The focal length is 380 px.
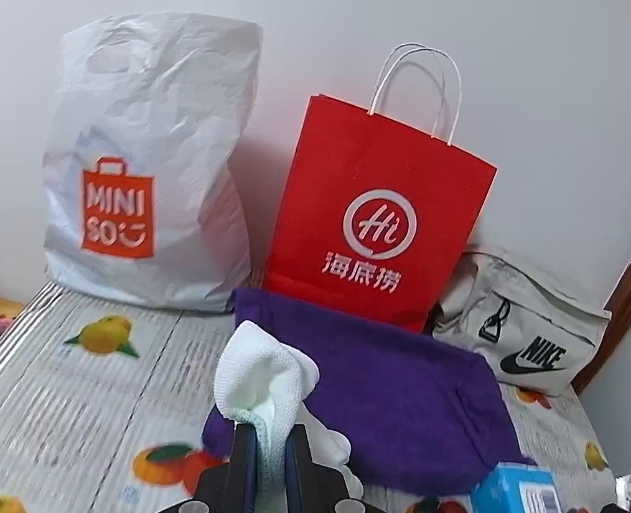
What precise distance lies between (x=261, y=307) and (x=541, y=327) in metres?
0.408

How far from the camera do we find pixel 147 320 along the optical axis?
402mm

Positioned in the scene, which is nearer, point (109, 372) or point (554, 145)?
point (109, 372)

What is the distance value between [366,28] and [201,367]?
0.477 m

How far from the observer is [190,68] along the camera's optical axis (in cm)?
29.4

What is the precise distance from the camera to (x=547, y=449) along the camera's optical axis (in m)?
0.432

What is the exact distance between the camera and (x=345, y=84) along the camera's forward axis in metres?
0.485

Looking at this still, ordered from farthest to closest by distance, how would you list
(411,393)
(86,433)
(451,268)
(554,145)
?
(554,145) > (451,268) > (411,393) > (86,433)

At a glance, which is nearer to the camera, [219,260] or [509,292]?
[219,260]

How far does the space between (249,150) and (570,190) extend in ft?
1.755

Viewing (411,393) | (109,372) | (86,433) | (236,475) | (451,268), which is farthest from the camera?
(451,268)

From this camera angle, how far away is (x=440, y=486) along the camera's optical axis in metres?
0.308

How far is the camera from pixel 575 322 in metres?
0.519

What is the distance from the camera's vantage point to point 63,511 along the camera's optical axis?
188 millimetres

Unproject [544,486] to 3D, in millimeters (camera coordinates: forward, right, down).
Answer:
(289, 248, 215)

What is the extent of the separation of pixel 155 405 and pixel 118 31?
0.349 meters

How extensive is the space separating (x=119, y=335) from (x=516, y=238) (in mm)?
613

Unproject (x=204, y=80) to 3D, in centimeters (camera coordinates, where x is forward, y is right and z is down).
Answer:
(30.5, -9.1, -16.1)

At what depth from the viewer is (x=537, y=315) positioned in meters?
0.494

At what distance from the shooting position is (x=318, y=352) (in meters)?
0.445

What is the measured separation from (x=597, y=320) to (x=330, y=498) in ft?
2.192

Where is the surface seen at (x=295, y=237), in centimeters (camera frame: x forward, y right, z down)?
(45.6, -2.4, -2.3)
